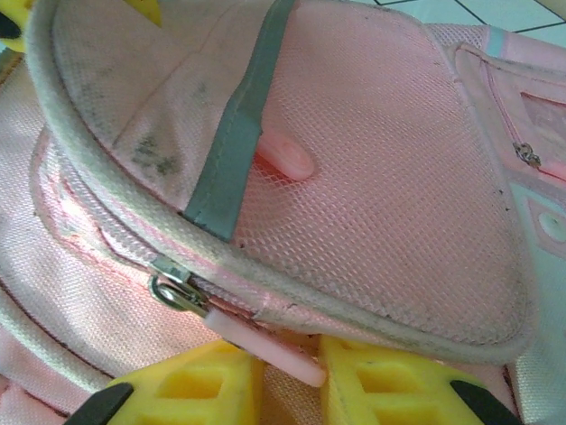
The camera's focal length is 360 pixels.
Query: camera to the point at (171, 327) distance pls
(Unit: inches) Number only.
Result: 3.5
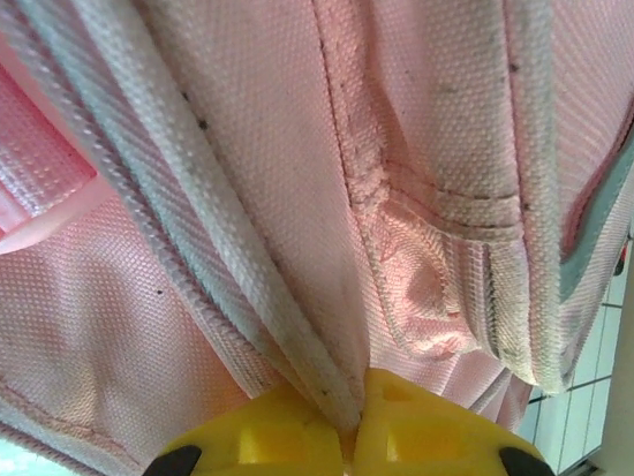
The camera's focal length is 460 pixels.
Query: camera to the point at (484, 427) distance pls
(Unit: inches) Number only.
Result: 3.0
